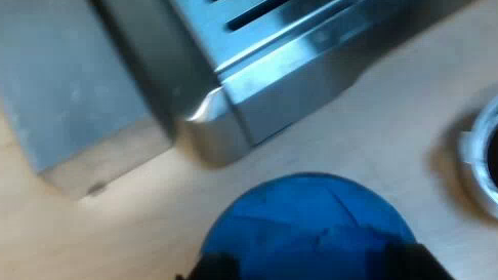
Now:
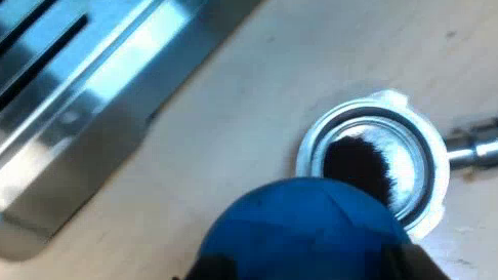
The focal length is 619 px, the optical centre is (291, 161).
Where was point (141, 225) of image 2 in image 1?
[323, 165]
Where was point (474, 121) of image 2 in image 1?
out of view
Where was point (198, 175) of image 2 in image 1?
[385, 135]
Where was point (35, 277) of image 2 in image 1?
[216, 185]
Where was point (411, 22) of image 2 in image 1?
out of view
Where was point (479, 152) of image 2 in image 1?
out of view
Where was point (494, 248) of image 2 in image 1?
out of view
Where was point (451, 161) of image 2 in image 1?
out of view
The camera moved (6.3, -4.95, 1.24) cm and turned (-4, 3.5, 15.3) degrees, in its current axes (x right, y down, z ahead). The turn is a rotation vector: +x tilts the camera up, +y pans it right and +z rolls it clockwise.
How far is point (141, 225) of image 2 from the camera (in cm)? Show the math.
In image 1: (323, 165)
Lens distortion: small
Corrected for the turn = (323, 165) rotated by (4, -3.5, -15.3) degrees = (280, 119)
Disparity in x = 280 - 141 = 139 px
Pixels from centre = 280 - 291 = -11 px
Depth = (focal length · move right - pixels from centre · move ahead) / disparity = (619 · 6.3 - (-11) · 1.24) / 139 = (3899.7 - (-13.64)) / 139 = 3913.34 / 139 = 28.2 cm
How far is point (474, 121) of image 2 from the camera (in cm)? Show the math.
In image 1: out of view, so can't triangulate
Depth by eye ≈ 29.4 cm
